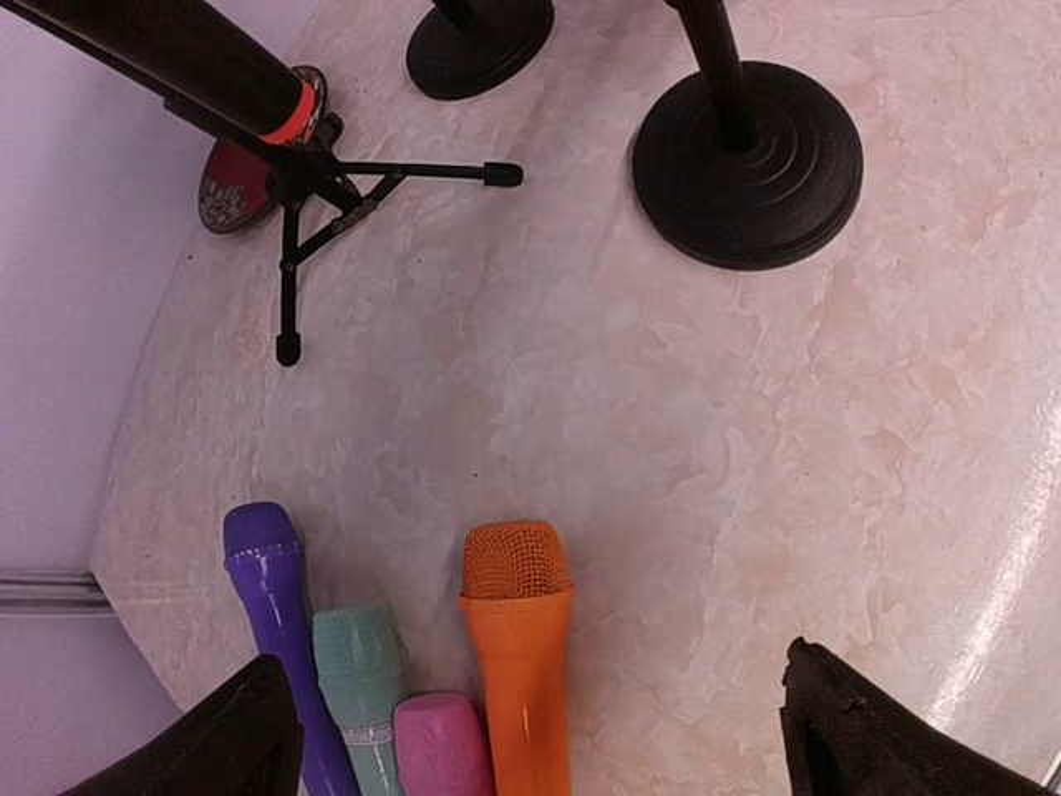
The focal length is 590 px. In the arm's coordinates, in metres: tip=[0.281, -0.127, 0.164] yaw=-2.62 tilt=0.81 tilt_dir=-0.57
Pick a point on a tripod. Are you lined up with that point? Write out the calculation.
Tripod: at (317, 183)
Going straight down, the gripper lands at: (701, 594)
Error right in the picture ≈ -0.178 m
Error up in the picture ≈ 0.220 m
Picture right, in the arm's axes = (cos(yaw), sin(yaw)) = (cos(-2.62), sin(-2.62)) = (-0.867, -0.498)
Picture up, in the arm's axes = (-sin(yaw), cos(yaw)) = (0.498, -0.867)
Move = error right × picture right + error up × picture up = -0.178 × (-0.867, -0.498) + 0.220 × (0.498, -0.867) = (0.264, -0.102) m
New position = tip + move = (0.281, -0.127) + (0.264, -0.102) = (0.545, -0.229) m
Length of the move = √(0.264² + (-0.102)²) = 0.283 m
Lined up (within 0.02 m)? 0.283 ≥ 0.02, so no
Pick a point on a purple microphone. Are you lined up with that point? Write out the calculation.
Purple microphone: at (262, 572)
Going straight down, the gripper lands at: (701, 594)
Error right in the picture ≈ -0.225 m
Error up in the picture ≈ 0.006 m
Picture right, in the arm's axes = (cos(yaw), sin(yaw)) = (cos(-2.62), sin(-2.62)) = (-0.867, -0.498)
Picture up, in the arm's axes = (-sin(yaw), cos(yaw)) = (0.498, -0.867)
Move = error right × picture right + error up × picture up = -0.225 × (-0.867, -0.498) + 0.006 × (0.498, -0.867) = (0.198, 0.107) m
New position = tip + move = (0.281, -0.127) + (0.198, 0.107) = (0.479, -0.020) m
Length of the move = √(0.198² + 0.107²) = 0.225 m
Lined up (within 0.02 m)? 0.225 ≥ 0.02, so no
